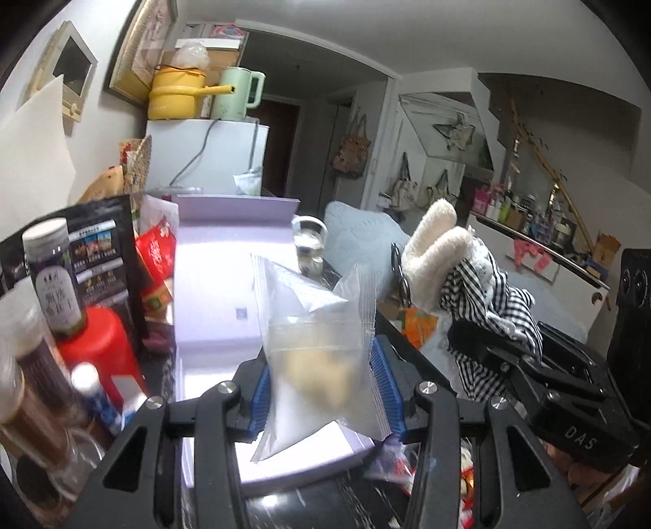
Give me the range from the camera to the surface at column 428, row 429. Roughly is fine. About 2 inches from the camera.
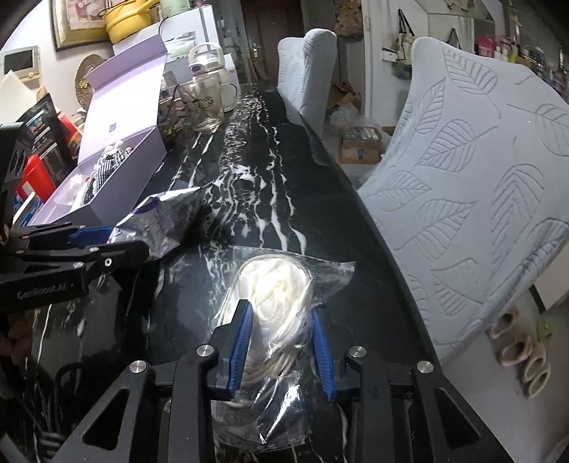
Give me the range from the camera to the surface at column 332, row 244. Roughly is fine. About 7 inches from the camera.
